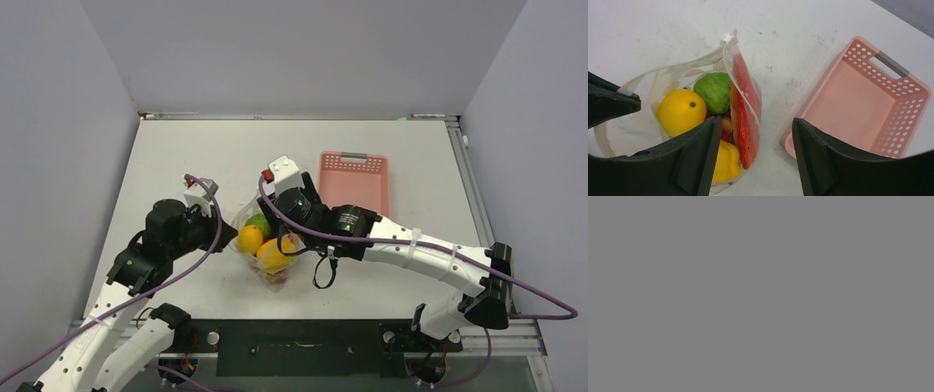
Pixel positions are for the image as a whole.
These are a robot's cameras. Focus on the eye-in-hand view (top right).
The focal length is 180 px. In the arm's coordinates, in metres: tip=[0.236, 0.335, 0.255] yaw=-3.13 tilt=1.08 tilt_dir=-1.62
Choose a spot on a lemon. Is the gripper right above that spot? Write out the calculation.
Lemon: pixel (681, 111)
Spot straight below the gripper: (749, 125)
Gap right in the picture ≈ -0.087 m
Gap up in the picture ≈ 0.016 m
Picture right, in the arm's axes = (cos(yaw), sin(yaw)) = (cos(-3.13), sin(-3.13)) = (-1.000, -0.012)
Picture up, in the arm's axes = (-sin(yaw), cos(yaw)) = (0.012, -1.000)
Move = gap right × picture right + gap up × picture up = -0.087 × (-1.000, -0.012) + 0.016 × (0.012, -1.000) = (0.087, -0.015) m
Goal = tip + move = (0.236, 0.335) + (0.087, -0.015) = (0.323, 0.320) m
Length of the move = √(0.087² + (-0.015)²) = 0.088 m
Lined up (within 0.02 m)? 0.088 ≥ 0.02, so no
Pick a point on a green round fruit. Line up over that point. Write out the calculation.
Green round fruit: pixel (714, 92)
Spot straight below the gripper: (749, 125)
Gap right in the picture ≈ -0.051 m
Gap up in the picture ≈ 0.053 m
Picture right, in the arm's axes = (cos(yaw), sin(yaw)) = (cos(-3.13), sin(-3.13)) = (-1.000, -0.012)
Picture up, in the arm's axes = (-sin(yaw), cos(yaw)) = (0.012, -1.000)
Move = gap right × picture right + gap up × picture up = -0.051 × (-1.000, -0.012) + 0.053 × (0.012, -1.000) = (0.052, -0.052) m
Goal = tip + move = (0.236, 0.335) + (0.052, -0.052) = (0.288, 0.283) m
Length of the move = √(0.052² + (-0.052)²) = 0.074 m
Already lined up (within 0.02 m)? 0.074 ≥ 0.02, so no
